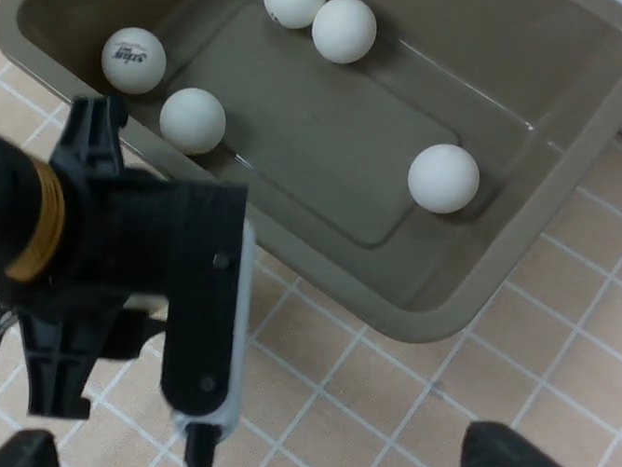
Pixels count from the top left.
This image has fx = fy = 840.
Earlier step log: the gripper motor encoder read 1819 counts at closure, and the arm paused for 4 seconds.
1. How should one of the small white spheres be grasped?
Gently, around its middle, without squeezing.
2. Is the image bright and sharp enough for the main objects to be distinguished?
Yes, the lighting is adequate and the main objects are reasonably clear, although the image is slightly soft.
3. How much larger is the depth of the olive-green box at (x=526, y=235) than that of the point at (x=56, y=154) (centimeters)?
7.1 cm.
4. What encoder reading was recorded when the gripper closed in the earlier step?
The recorded encoder reading at closure was 1819 counts.
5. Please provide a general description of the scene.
A greyish-olive container holding several white balls rests on a tan surface patterned with a grid of pale lines. Black mechanical parts with a pale edge occupy the left side of the view, and another dark part appears at the lower edge.
